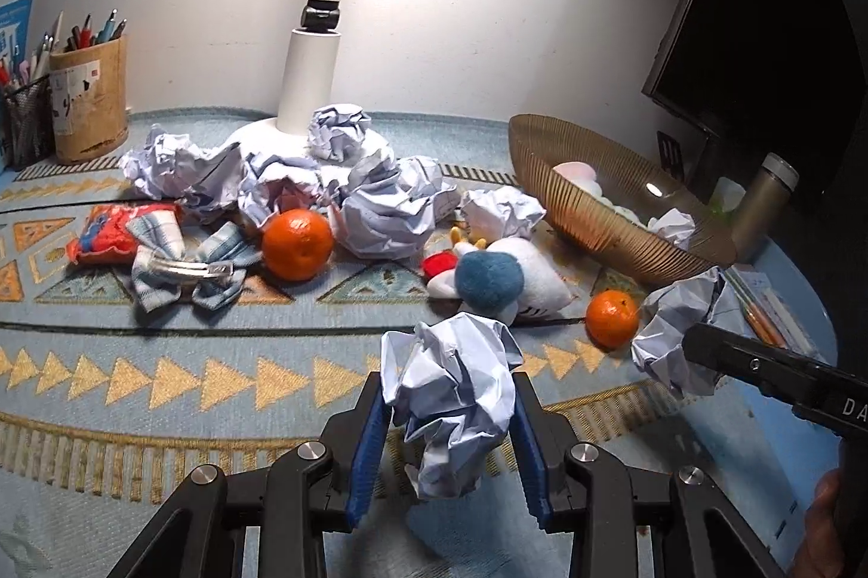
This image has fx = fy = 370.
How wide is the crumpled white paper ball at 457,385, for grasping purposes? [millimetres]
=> 37 millimetres.
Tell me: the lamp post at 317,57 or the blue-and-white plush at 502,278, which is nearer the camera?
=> The blue-and-white plush.
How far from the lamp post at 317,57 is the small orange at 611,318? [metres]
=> 0.313 metres.
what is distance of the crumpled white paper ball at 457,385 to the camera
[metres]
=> 0.102 metres.
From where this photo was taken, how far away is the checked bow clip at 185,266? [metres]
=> 0.157 metres.
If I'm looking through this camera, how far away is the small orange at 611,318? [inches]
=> 8.7 inches.
